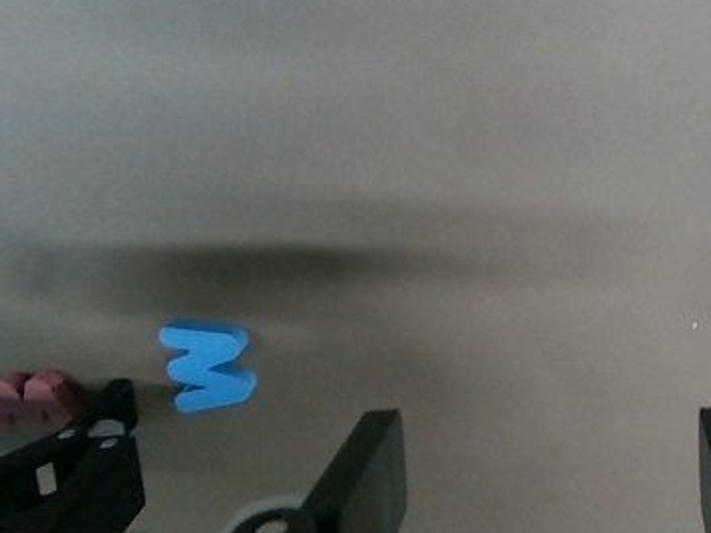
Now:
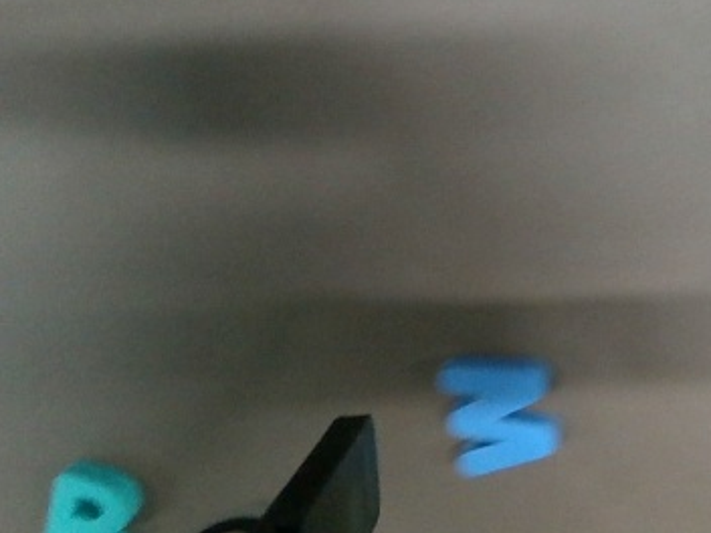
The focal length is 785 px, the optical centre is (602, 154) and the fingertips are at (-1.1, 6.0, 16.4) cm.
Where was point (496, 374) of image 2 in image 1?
[202, 335]
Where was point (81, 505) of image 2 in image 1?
out of view
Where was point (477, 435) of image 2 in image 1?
[190, 380]
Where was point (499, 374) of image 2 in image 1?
[205, 335]
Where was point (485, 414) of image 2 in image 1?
[194, 365]
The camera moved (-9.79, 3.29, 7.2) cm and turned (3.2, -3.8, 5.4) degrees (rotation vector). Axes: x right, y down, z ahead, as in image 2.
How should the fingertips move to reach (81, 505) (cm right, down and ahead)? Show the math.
Same point in image 1: out of view, so can't triangulate
Estimated depth ≈ 25.7 cm
Right of the camera ≈ -17.3 cm
Down from the camera ≈ 11.7 cm
Offset = (right, down, depth) − fingertips = (-17.3, 11.7, 25.7) − (-1.1, 6.0, 16.4) = (-16.2, 5.7, 9.3) cm
Would the fingertips close on that exact spot? no
